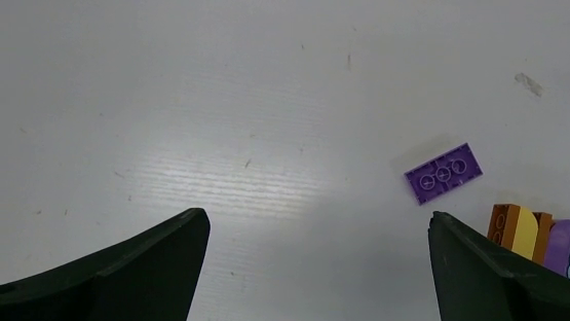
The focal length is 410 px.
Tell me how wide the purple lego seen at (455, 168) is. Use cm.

2.9 cm

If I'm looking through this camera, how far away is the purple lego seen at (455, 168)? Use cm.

35.5 cm

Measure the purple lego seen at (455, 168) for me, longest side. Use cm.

6.0 cm

